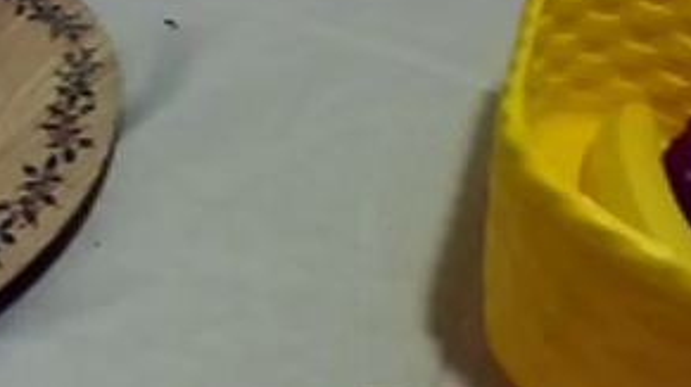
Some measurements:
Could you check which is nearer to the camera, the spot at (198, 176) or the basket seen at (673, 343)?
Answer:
the basket seen at (673, 343)
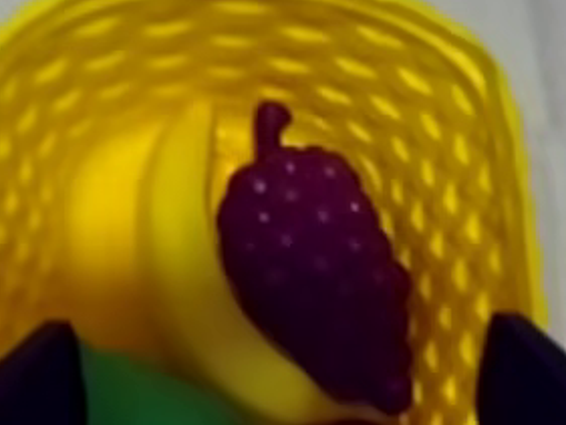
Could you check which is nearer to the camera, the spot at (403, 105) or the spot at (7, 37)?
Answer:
the spot at (7, 37)
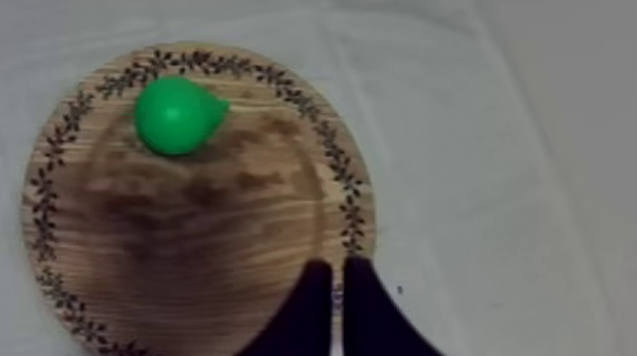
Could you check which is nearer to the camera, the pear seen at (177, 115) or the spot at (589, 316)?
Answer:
the pear seen at (177, 115)
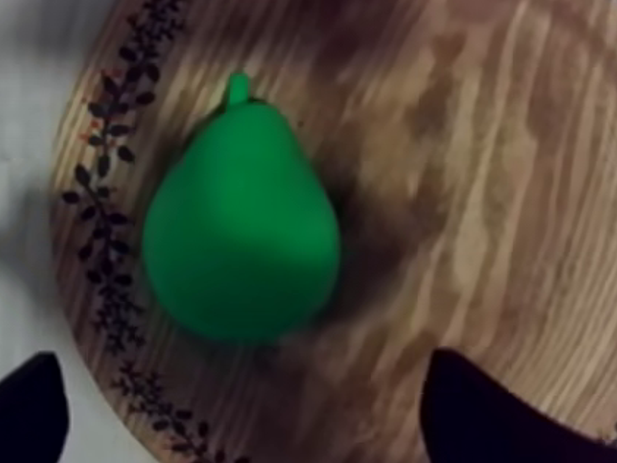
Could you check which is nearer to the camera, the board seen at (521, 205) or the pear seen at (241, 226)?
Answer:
the pear
